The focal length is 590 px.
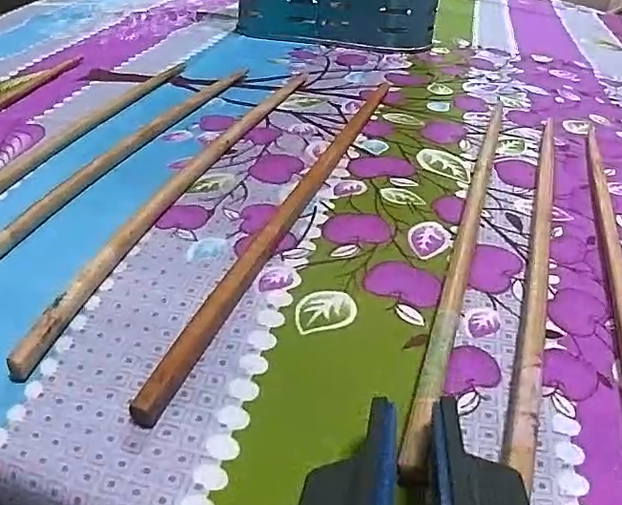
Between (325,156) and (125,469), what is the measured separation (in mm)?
152

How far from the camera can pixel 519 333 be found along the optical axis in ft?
0.514

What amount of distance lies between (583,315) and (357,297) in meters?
0.070

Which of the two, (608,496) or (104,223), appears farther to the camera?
(104,223)

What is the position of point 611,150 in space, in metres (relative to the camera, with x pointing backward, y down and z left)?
(-0.272, -0.055, -0.153)

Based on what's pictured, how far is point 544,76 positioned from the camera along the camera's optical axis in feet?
1.217

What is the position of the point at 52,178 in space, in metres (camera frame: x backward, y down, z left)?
(-0.228, -0.032, 0.109)

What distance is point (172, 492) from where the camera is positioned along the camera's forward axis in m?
0.116

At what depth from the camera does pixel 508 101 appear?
1.048ft

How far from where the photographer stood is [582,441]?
0.126m

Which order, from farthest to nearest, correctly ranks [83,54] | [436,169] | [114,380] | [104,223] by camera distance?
[83,54] > [436,169] > [104,223] > [114,380]

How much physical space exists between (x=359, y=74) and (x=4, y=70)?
250 millimetres

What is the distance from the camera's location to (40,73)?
1.138ft

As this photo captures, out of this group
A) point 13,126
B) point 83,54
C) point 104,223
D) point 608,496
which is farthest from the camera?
point 83,54

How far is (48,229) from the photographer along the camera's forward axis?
0.198m

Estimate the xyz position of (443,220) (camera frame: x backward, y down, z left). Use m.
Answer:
(-0.207, -0.012, -0.047)

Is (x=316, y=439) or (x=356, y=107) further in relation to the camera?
(x=356, y=107)

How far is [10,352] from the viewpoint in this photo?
0.148m

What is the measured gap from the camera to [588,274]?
18.2cm

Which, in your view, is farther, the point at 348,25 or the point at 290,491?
the point at 348,25

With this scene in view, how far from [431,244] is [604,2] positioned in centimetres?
174.0

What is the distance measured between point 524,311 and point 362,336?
0.162 feet

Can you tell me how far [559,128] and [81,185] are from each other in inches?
9.39
